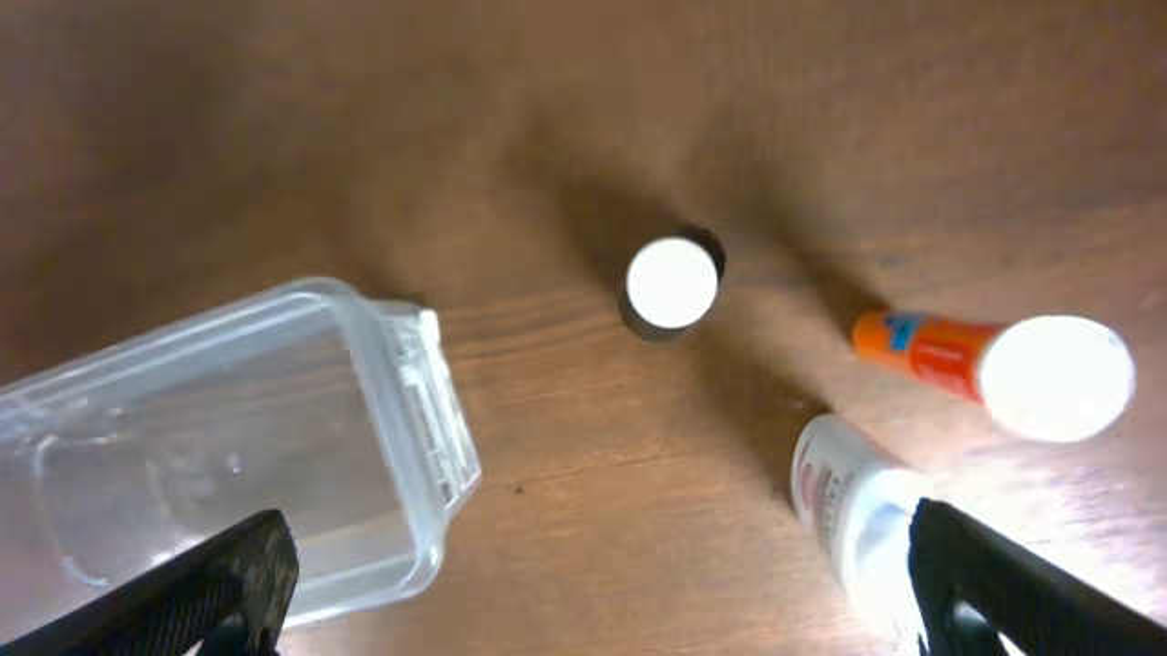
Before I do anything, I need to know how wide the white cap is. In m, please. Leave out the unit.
0.030

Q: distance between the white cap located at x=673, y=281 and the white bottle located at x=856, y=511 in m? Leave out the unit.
0.107

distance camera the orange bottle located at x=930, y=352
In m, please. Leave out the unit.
0.207

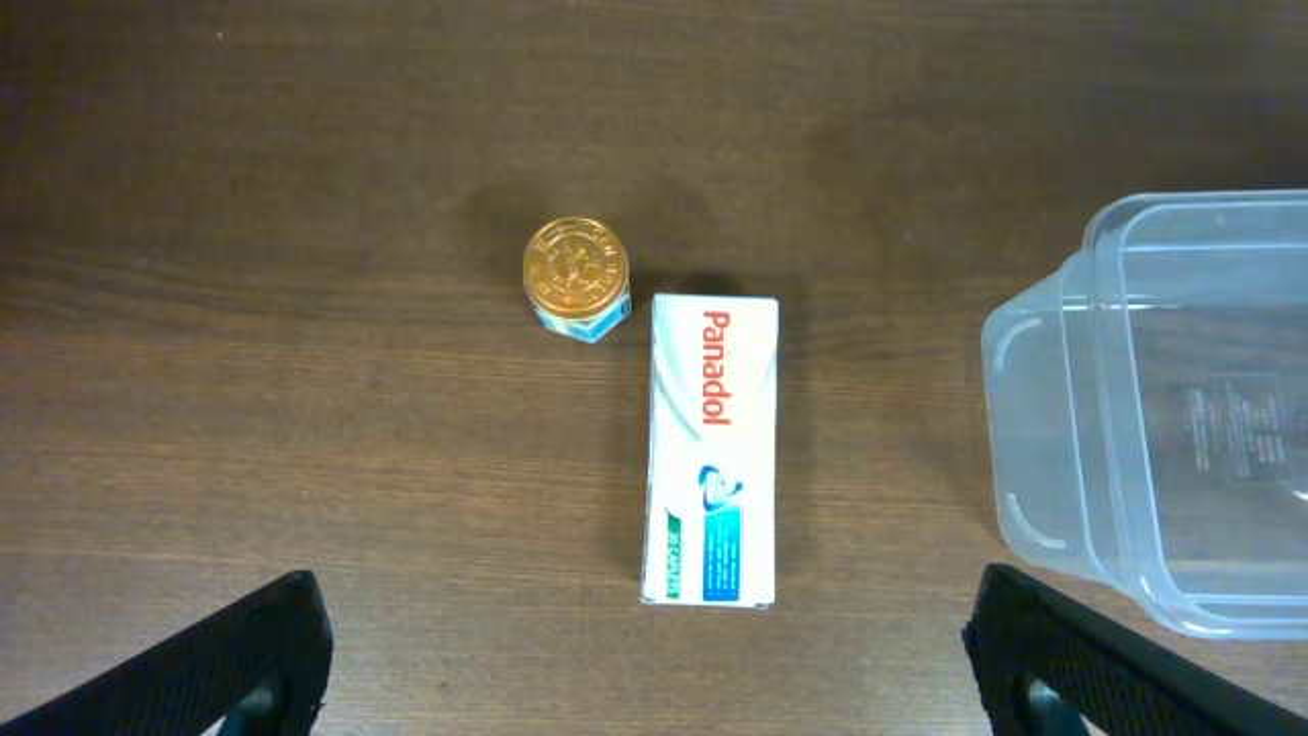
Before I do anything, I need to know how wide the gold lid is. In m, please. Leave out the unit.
0.038

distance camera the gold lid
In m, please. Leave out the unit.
0.249

